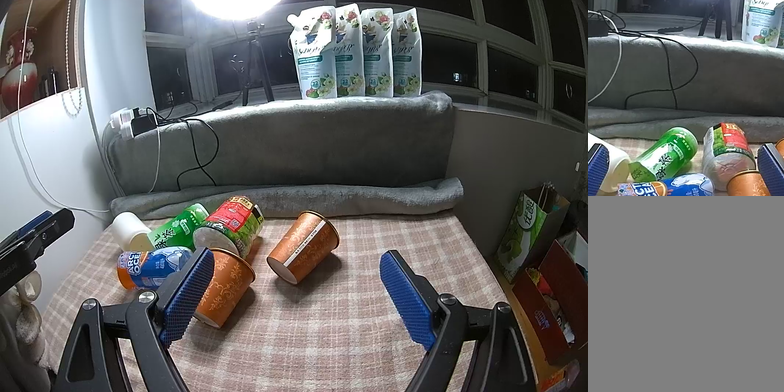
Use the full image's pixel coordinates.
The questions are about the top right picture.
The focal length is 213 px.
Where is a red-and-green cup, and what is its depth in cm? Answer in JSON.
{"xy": [725, 152], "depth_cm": 29.0}
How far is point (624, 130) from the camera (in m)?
0.416
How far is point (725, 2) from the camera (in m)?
0.468
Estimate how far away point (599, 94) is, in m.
0.432
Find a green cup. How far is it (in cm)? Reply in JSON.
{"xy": [666, 158], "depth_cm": 30.5}
